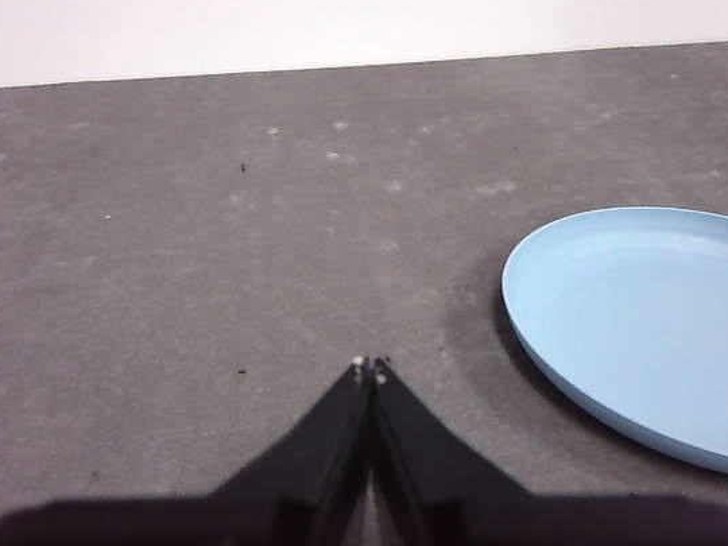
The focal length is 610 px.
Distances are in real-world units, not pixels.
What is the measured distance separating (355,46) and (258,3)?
122 mm

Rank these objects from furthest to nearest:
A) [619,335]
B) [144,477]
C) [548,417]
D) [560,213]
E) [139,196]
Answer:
[139,196]
[560,213]
[619,335]
[548,417]
[144,477]

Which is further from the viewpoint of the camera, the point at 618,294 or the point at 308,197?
the point at 308,197

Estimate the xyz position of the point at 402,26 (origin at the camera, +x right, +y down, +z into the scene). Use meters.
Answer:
(0.046, -0.297, 0.730)

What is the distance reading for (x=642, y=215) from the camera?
38.2 cm

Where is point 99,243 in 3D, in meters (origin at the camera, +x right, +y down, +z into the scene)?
(-0.174, -0.020, 0.404)

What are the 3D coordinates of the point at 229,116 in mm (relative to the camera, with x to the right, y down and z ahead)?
(-132, -154, 602)

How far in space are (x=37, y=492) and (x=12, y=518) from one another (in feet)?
0.732

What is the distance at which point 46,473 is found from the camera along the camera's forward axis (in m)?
0.254

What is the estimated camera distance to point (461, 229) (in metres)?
0.415

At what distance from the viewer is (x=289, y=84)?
0.687 m

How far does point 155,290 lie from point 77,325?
4.5cm

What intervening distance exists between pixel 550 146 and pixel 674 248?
18.8 centimetres

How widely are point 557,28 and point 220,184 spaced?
1.703ft

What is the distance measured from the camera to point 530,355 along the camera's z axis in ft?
0.942

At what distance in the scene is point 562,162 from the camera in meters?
0.506

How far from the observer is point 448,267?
377 mm

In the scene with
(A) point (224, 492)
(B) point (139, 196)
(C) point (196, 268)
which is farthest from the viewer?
(B) point (139, 196)

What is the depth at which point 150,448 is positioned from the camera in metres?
0.264

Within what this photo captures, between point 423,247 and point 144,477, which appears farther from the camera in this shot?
point 423,247

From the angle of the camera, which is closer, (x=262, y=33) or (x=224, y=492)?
(x=224, y=492)

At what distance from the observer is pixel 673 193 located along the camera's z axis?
45.7cm

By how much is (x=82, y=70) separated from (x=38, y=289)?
426 millimetres
